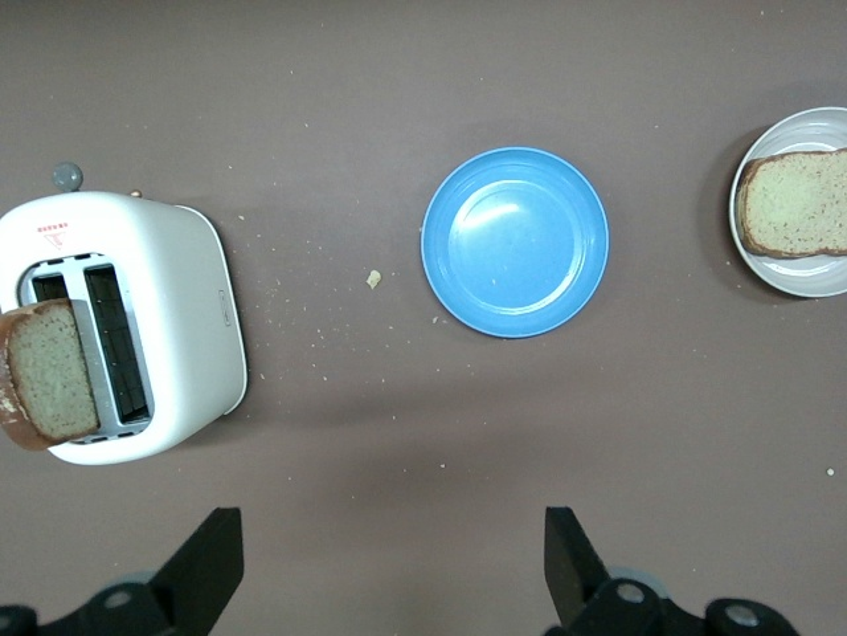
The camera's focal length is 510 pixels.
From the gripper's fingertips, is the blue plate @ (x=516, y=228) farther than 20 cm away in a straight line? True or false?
True
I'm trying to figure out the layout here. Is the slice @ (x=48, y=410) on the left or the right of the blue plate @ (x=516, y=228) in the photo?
Left
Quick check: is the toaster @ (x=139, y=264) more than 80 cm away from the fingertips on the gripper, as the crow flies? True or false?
False
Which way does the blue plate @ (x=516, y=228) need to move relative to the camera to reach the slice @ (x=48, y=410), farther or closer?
Closer
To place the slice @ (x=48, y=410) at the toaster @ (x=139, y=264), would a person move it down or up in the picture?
Up
